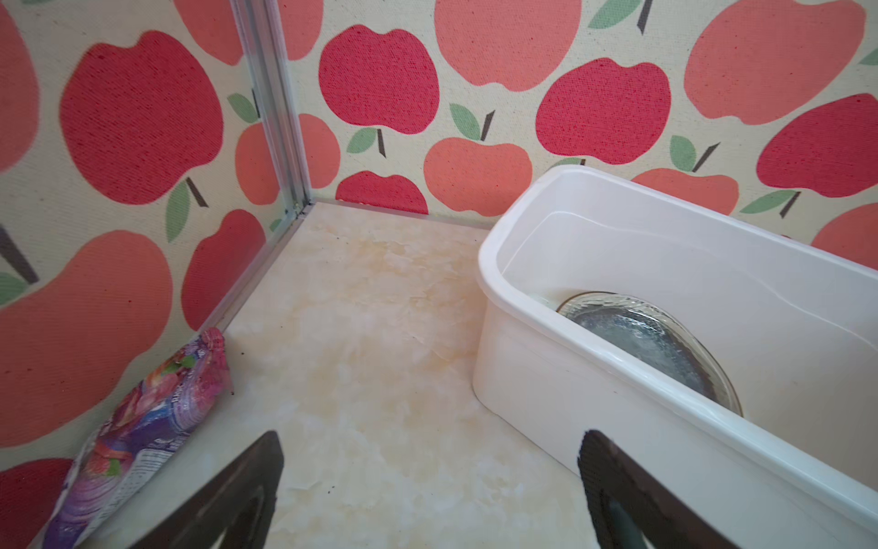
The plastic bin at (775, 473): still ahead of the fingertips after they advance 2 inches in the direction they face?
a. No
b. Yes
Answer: a. No
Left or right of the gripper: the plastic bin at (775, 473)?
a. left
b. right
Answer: b. right
